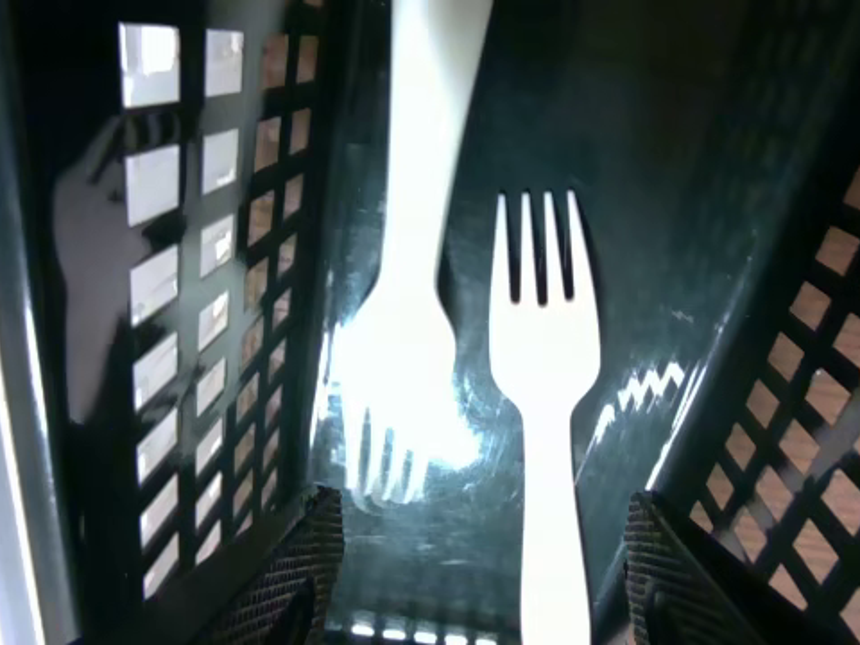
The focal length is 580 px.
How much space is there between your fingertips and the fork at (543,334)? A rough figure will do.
6 centimeters.

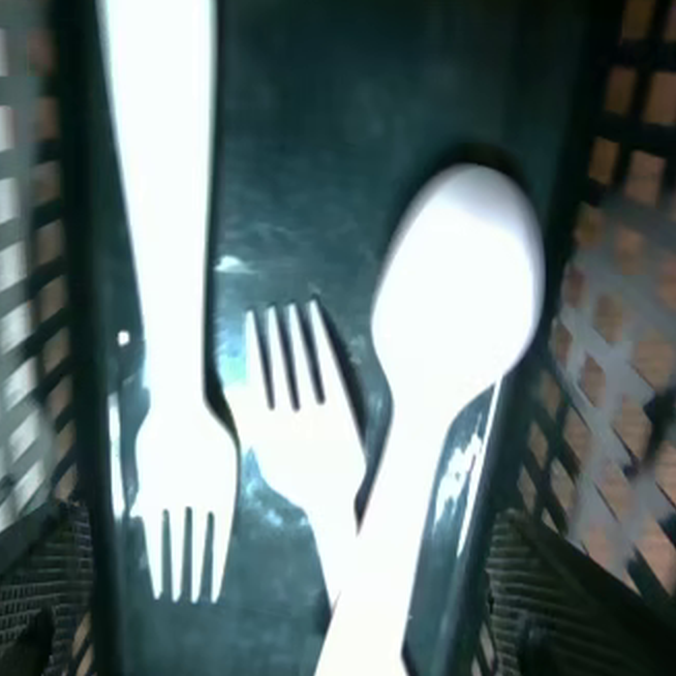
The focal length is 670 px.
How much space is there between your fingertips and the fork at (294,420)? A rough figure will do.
8 centimeters.

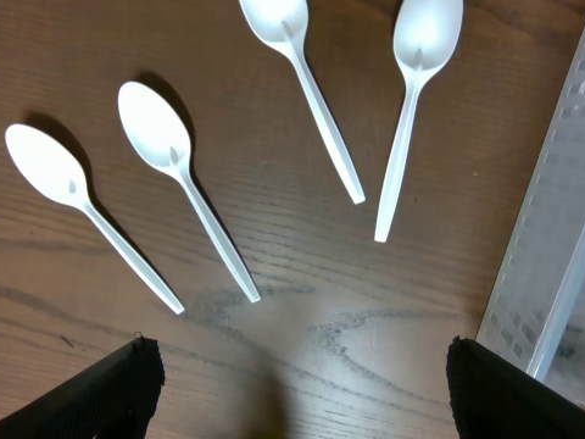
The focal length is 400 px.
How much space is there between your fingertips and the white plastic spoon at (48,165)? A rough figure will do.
25 centimeters.

